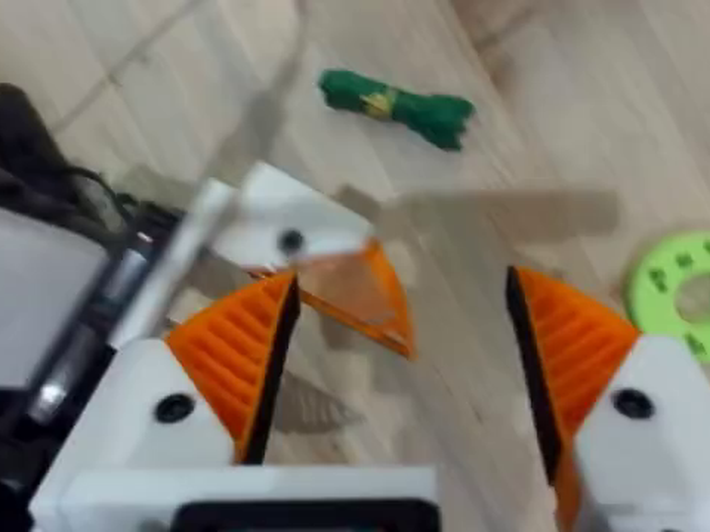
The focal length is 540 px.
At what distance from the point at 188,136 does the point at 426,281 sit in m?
0.197

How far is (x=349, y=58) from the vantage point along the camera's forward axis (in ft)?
1.208

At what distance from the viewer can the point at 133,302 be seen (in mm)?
199

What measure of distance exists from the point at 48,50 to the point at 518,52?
33.1cm

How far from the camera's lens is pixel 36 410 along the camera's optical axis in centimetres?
20.1

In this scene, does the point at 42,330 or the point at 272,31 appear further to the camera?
the point at 272,31

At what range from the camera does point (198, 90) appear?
38.6 centimetres

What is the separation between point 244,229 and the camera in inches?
8.40

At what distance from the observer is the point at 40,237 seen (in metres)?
0.181

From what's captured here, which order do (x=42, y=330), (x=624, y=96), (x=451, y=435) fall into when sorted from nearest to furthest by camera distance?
(x=42, y=330)
(x=624, y=96)
(x=451, y=435)

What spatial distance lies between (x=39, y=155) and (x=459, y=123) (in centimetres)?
29.7

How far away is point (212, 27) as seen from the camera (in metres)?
0.379

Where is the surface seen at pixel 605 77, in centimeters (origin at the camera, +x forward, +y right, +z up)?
(34.6, 16.6, 12.5)

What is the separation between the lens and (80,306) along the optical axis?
0.655 ft

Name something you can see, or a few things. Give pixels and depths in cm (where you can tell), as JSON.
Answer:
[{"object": "green vegetable", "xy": [397, 104], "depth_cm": 34.6}, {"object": "lime-green ring", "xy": [704, 288]}, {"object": "white holder", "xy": [287, 222], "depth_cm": 21.2}]

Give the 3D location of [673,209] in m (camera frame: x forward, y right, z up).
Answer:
(0.348, 0.213, 0.038)

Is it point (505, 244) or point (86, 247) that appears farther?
point (505, 244)

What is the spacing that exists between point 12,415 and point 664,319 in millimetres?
350
